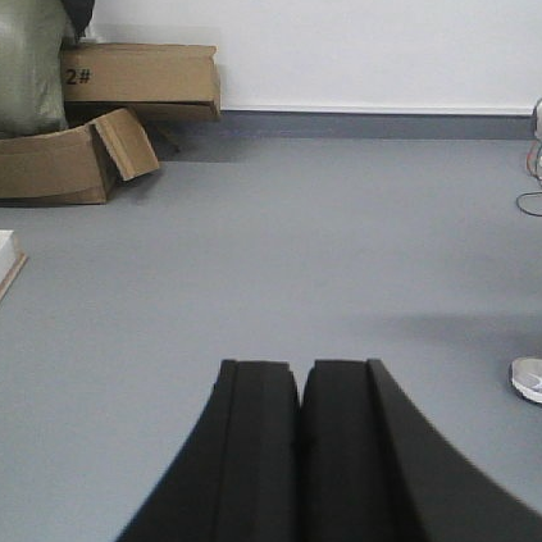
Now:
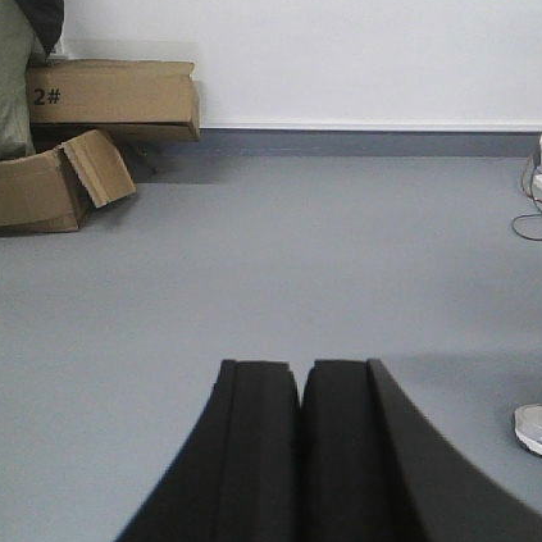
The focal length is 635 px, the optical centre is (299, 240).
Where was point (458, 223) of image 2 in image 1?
[465, 200]
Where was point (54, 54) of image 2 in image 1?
[84, 38]
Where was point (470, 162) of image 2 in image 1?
[479, 144]
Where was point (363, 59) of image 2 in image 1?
[376, 44]
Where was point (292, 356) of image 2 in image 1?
[307, 315]
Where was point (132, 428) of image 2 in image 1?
[161, 374]
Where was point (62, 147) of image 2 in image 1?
[93, 123]
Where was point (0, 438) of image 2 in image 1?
[42, 380]
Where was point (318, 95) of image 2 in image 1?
[333, 79]
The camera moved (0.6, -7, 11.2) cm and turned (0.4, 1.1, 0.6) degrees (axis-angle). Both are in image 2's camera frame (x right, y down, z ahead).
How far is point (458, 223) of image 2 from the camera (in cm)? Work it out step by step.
In image 1: (465, 200)
Lens distortion: small
Corrected for the turn = (465, 200) rotated by (-0.4, -1.1, -0.6) degrees = (452, 203)
Disparity in y = 203 - 223 = -20 px
Pixels from centre = 203 - 240 = -37 px
Depth = (focal length · move down - pixels from centre · move ahead) / disparity = (635 · (-7) - (-37) · 11.2) / (-20) = (-4445 - (-414.4)) / (-20) = -4030.6 / (-20) = 201.5 cm
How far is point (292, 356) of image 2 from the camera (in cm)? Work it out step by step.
In image 1: (307, 315)
Lens distortion: small
Corrected for the turn = (307, 315) rotated by (-0.4, -1.1, -0.6) degrees = (296, 319)
Disparity in y = 319 - 356 = -37 px
Pixels from centre = 319 - 240 = 79 px
Depth = (focal length · move down - pixels from centre · move ahead) / disparity = (635 · (-7) - 79 · 11.2) / (-37) = (-4445 - 884.8) / (-37) = -5329.8 / (-37) = 144.0 cm
